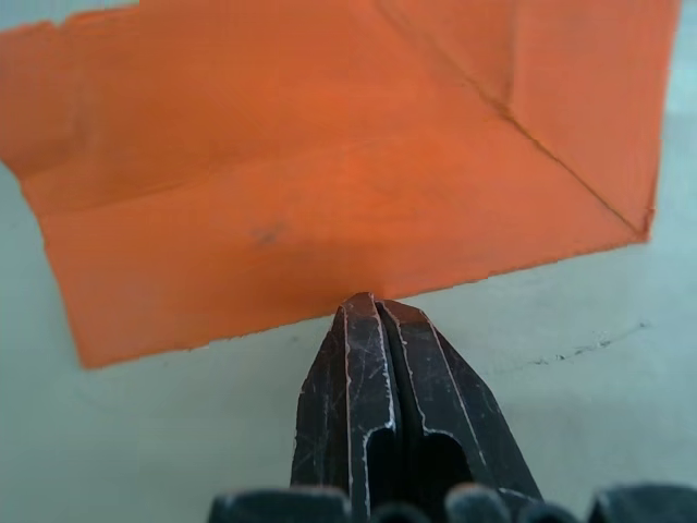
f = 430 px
Is the spot at 583,193 more than 7cm from where the picture was taken?
=> Yep
Is the spot at 316,258 more than 20cm from where the picture was taken?
=> Nope
Is the spot at 468,288 more than 8cm from where the picture was taken?
=> Yep
Is the spot at 563,258 more than 25cm from where the picture was taken?
=> Nope
Is the spot at 202,364 more than 21cm from where the picture was taken?
=> Nope
Is the spot at 72,330 more than 20cm from where the picture was taken?
=> Nope
Give an estimate of the distance between the spot at 316,258 and the spot at 468,288.
=> About 3.9cm
